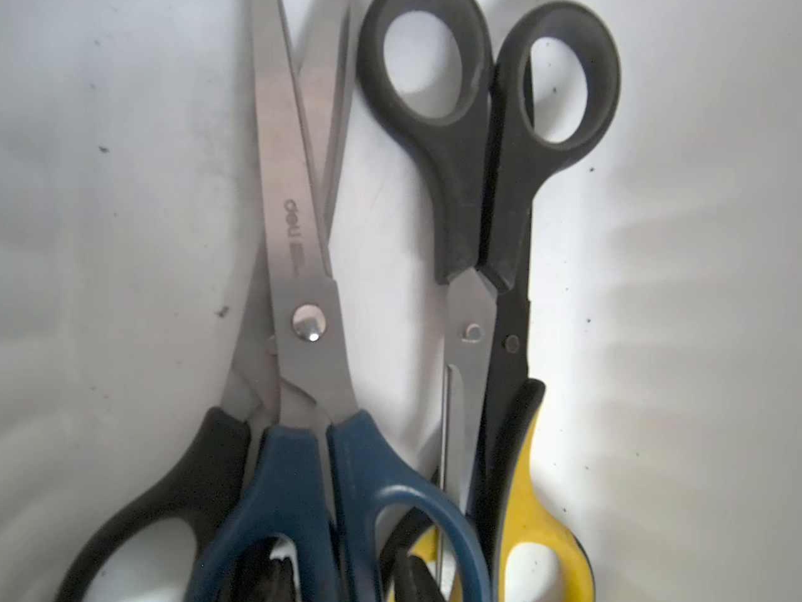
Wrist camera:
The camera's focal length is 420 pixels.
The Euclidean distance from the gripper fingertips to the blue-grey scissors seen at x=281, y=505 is 2.9 cm.
